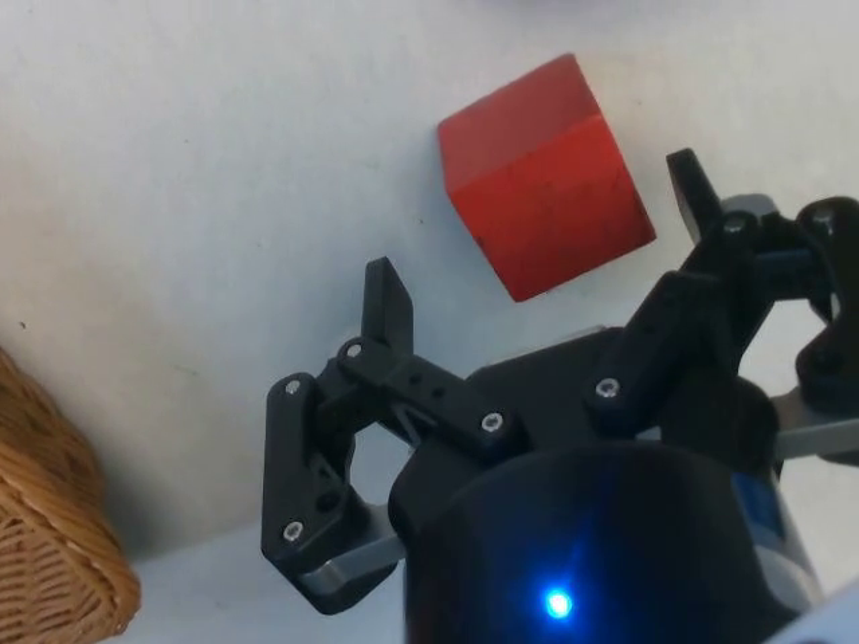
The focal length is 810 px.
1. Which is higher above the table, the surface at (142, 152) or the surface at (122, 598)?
the surface at (122, 598)
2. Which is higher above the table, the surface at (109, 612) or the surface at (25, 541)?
the surface at (109, 612)
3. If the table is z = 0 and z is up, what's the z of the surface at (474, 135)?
2.4 centimeters
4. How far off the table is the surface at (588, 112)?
4.6 centimeters
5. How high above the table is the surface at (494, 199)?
5.1 centimeters
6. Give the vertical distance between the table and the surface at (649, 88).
0.0 centimeters
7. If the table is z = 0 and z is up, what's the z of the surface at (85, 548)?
6.7 centimeters
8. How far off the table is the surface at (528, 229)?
5.0 centimeters
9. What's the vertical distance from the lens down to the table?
26.2 centimeters
